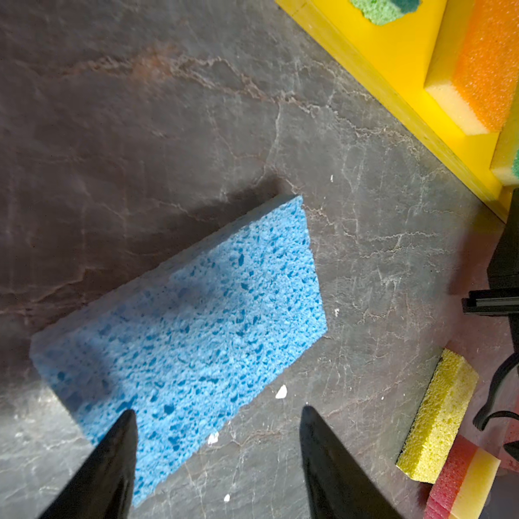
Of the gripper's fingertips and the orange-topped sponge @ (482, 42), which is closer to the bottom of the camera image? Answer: The gripper's fingertips are nearer the bottom of the camera image than the orange-topped sponge @ (482, 42).
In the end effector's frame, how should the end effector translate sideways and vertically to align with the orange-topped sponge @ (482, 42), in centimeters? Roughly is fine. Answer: Move 15 cm right and 11 cm up.
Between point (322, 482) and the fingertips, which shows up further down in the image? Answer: In the image, point (322, 482) appears further down.
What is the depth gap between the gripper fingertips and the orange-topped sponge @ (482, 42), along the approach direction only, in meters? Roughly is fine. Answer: About 0.13 m, forward only.
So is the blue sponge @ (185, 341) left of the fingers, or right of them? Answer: Left for the blue sponge @ (185, 341).
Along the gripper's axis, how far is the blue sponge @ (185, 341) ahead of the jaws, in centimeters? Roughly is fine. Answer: The blue sponge @ (185, 341) is 3 cm ahead.
